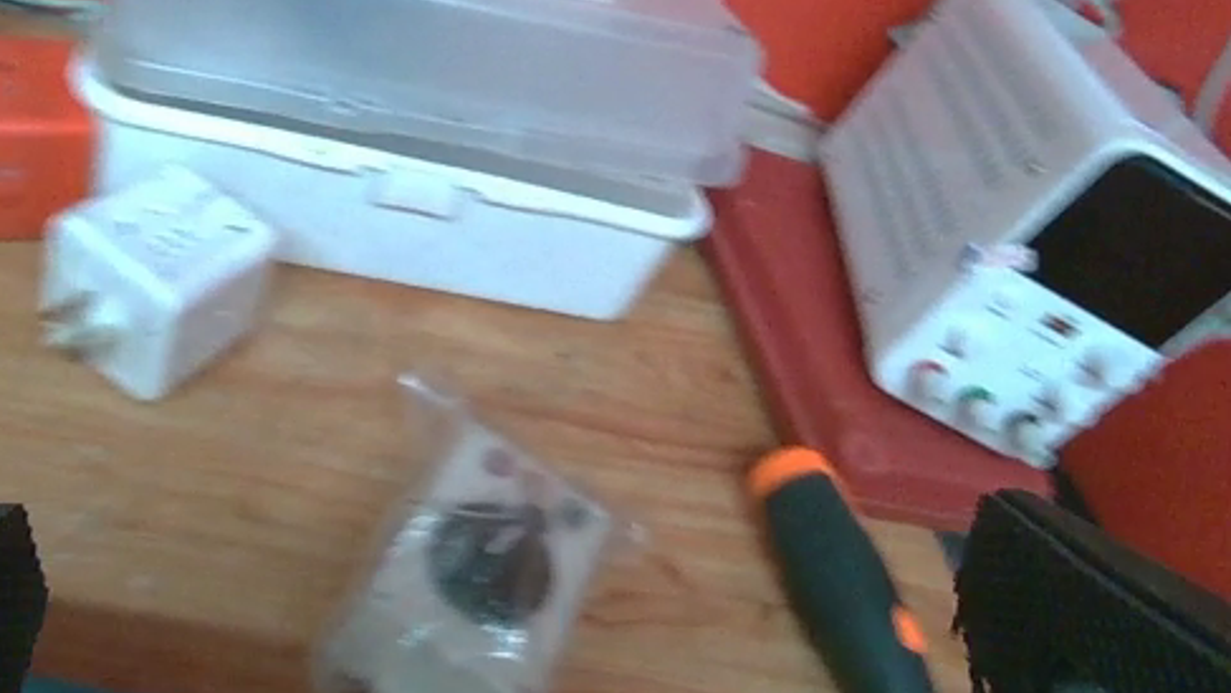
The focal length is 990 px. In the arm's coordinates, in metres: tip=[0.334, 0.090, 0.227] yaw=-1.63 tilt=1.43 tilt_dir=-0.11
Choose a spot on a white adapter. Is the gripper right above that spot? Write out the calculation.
White adapter: at (157, 264)
Where the gripper would land: below the image
Gap right in the image ≈ -0.067 m
Gap up in the image ≈ 0.191 m
Image right, in the arm's axes = (cos(yaw), sin(yaw)) = (cos(-1.63), sin(-1.63)) = (-0.059, -0.998)
Image up, in the arm's axes = (-sin(yaw), cos(yaw)) = (0.998, -0.059)
Move = gap right * image right + gap up * image up = -0.067 * (-0.059, -0.998) + 0.191 * (0.998, -0.059) = (0.195, 0.056) m
Target = tip + move = (0.334, 0.090) + (0.195, 0.056) = (0.529, 0.146) m
Distance to move = sqrt(0.195^2 + 0.056^2) = 0.203 m
Lined up (within 0.02 m)? 0.203 >= 0.02, so no
